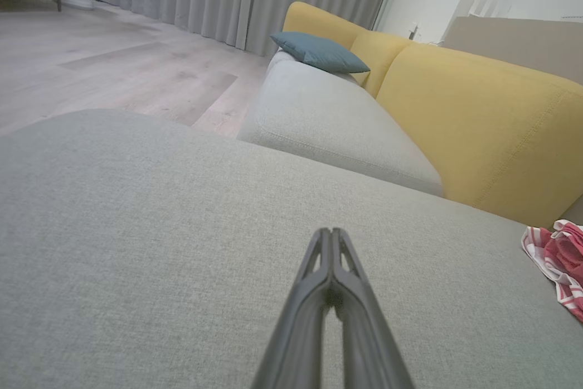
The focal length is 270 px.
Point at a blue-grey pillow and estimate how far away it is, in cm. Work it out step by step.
Location: (318, 51)
Edges: (271, 34), (369, 71)
Size in pixels = √((369 − 271)² + (71 − 34)²) = 105 px
Physical size ≈ 66.6 cm
Distance = focal length × physical size ÷ size in pixels = 270 × 66.6 ÷ 105 = 171.3 cm
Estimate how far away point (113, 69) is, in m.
1.439
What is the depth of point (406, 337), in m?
0.232
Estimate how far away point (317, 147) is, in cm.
63.8
